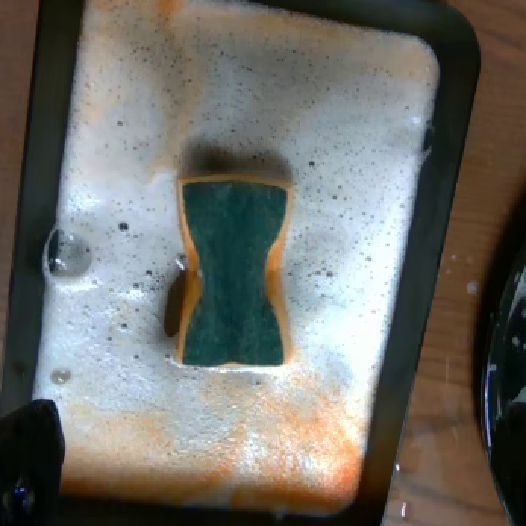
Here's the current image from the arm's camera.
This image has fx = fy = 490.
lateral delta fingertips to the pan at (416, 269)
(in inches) About 2.8 inches right, I think.
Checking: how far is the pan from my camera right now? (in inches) It's roughly 10.2 inches from the lens.
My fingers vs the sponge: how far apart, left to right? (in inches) Roughly 0.8 inches left.
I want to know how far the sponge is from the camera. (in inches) The sponge sits about 8.9 inches away.
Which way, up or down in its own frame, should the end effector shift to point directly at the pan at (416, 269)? Move the gripper down.
